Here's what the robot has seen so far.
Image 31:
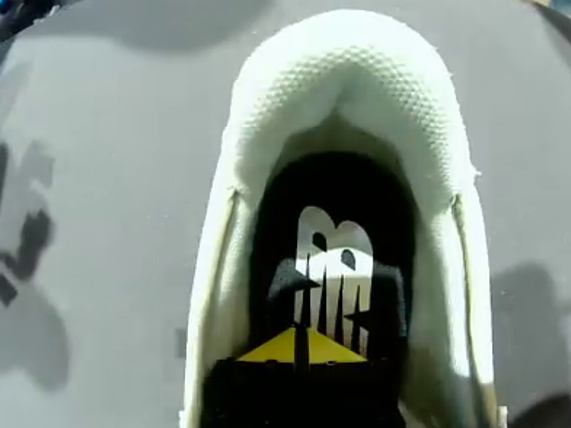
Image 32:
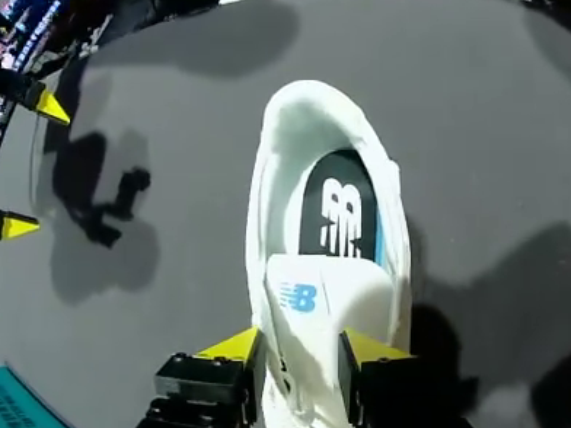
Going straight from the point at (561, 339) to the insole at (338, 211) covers 21.4 centimetres.
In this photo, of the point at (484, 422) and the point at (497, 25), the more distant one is the point at (497, 25).
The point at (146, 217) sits 29.6 centimetres from the camera.
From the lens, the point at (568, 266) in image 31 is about 13.6 centimetres away.
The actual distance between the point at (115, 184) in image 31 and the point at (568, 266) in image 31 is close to 30.4 centimetres.
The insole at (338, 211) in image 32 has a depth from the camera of 19.5 centimetres.
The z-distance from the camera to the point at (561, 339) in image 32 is 15.6 centimetres.
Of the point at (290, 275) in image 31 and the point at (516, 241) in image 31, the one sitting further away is the point at (516, 241) in image 31.
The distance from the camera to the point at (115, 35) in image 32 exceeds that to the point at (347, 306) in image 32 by 168.0 centimetres.
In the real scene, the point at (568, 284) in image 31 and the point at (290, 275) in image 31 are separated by 18.3 centimetres, point to point.
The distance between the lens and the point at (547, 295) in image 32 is 17.0 centimetres.
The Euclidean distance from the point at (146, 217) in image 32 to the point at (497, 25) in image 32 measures 43.1 centimetres.
